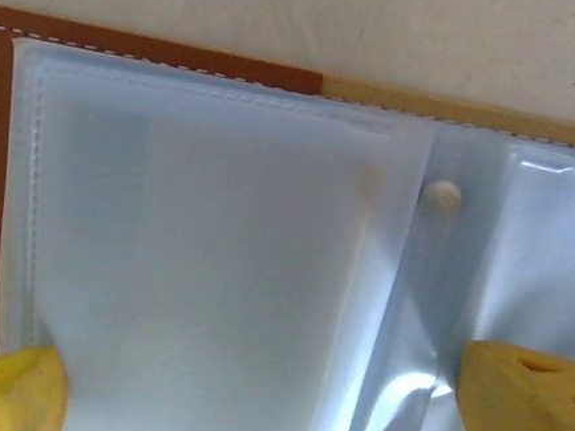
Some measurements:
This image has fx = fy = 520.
Question: please estimate depth for the spot at pixel column 191, row 409
Answer: about 9.8cm

Question: What's the camera's distance to the spot at pixel column 461, row 12?
Answer: about 8.0cm

Question: distance the spot at pixel column 416, row 309 and the spot at pixel column 461, row 12
Answer: about 4.9cm

